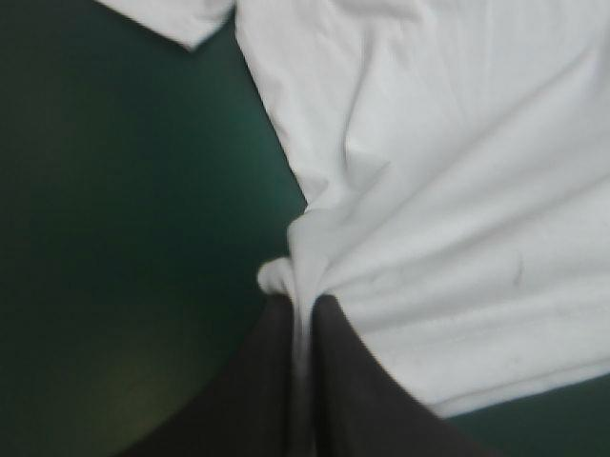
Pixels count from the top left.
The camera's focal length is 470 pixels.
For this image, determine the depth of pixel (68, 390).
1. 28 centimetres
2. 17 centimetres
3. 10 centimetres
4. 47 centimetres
1. 28 centimetres
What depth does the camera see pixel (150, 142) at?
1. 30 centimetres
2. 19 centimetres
1. 30 centimetres
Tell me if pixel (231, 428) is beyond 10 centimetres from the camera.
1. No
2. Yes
1. No
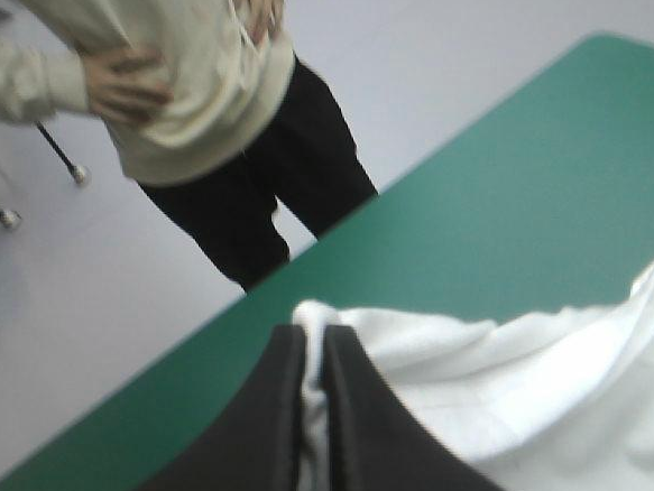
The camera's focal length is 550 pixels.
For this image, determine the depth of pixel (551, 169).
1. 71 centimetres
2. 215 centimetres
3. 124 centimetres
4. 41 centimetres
1. 71 centimetres
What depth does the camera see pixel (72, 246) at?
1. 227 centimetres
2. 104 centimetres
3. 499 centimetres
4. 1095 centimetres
1. 227 centimetres
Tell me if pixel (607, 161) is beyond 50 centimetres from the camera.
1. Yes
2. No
1. Yes
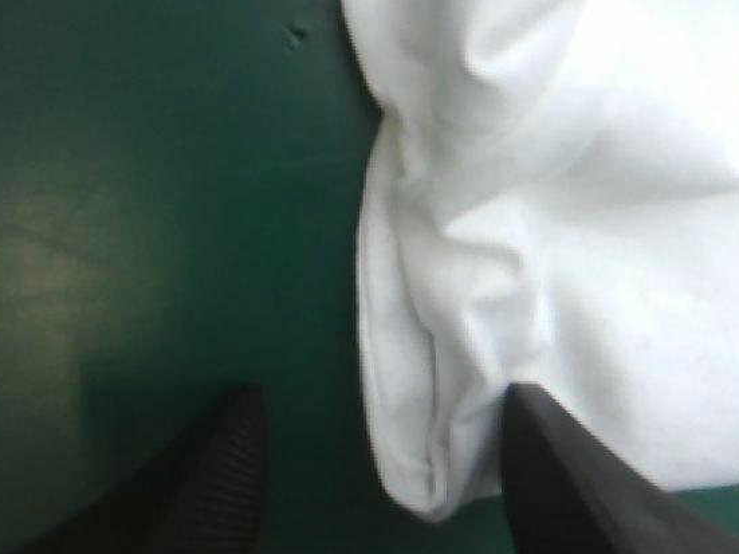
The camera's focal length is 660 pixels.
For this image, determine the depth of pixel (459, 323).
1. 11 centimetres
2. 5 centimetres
1. 11 centimetres
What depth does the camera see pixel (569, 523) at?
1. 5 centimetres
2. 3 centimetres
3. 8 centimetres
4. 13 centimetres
3. 8 centimetres
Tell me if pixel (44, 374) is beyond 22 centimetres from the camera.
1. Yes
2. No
2. No
